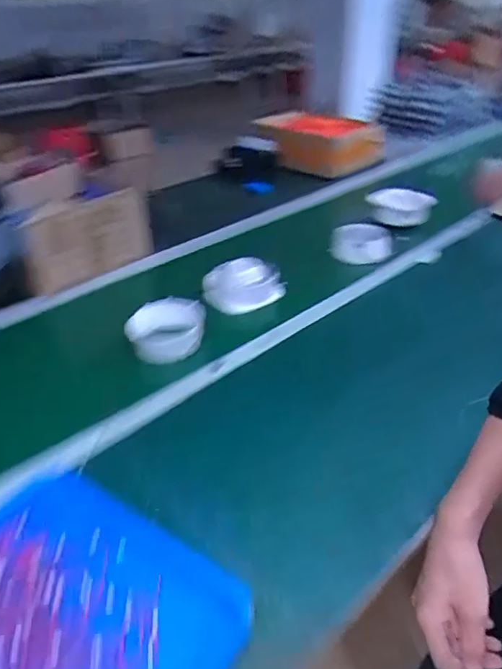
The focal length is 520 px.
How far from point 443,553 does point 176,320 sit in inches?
24.37

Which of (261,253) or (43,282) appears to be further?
(261,253)

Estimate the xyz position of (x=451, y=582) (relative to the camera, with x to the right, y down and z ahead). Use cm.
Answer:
(17.9, 22.2, 45.6)

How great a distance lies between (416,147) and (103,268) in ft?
3.831

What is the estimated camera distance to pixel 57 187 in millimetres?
1179

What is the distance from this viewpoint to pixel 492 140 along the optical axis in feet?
6.511

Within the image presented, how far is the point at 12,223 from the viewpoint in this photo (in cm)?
95.1

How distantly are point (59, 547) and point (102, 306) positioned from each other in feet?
2.109

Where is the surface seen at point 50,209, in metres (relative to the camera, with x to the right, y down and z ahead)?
(-0.383, -0.240, 0.993)

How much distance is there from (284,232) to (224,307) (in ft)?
1.602

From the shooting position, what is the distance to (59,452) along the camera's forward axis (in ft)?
2.335

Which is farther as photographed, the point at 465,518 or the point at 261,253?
the point at 261,253

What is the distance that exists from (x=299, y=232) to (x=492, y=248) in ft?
1.700

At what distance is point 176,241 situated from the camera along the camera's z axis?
1.341m

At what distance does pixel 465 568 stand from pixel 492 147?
1905 mm

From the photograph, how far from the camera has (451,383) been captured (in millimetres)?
854

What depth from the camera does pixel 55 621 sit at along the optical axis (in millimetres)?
518

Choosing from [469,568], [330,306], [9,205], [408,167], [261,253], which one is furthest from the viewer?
[408,167]

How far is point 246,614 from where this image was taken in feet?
1.707

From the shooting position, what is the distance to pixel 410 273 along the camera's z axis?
3.776ft

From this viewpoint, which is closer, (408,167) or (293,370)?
(293,370)

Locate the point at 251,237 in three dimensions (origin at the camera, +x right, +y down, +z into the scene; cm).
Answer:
(0.0, -26.1, 139.6)

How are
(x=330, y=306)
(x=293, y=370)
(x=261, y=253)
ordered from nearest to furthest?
(x=293, y=370), (x=330, y=306), (x=261, y=253)
